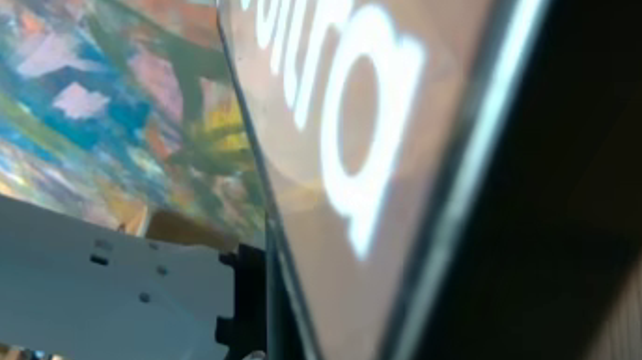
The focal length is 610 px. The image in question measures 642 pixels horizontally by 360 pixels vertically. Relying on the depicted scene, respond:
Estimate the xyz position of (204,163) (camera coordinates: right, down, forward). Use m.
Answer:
(-0.257, -0.037, 1.314)

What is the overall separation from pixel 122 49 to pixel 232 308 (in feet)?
2.837

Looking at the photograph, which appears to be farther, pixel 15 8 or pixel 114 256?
pixel 15 8

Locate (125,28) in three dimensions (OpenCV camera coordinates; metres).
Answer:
(-0.328, -0.254, 0.993)

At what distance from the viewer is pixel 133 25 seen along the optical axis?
0.980m

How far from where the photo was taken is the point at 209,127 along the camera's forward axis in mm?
1190

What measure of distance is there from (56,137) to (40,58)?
11.34 inches

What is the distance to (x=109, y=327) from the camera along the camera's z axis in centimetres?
26.2

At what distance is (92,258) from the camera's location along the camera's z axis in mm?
264

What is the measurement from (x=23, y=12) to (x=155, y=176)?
1.669ft

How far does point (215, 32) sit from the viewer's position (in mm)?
955

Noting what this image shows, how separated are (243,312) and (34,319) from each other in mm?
93

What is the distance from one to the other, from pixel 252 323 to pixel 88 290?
77 mm

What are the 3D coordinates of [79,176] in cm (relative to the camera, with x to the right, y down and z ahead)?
(-61.4, -1.0, 149.4)

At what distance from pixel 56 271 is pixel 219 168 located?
1.069 metres

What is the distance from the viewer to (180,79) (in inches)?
42.50

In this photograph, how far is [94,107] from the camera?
1213 mm

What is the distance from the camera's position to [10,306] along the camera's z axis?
0.249 meters

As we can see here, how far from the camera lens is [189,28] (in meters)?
0.963
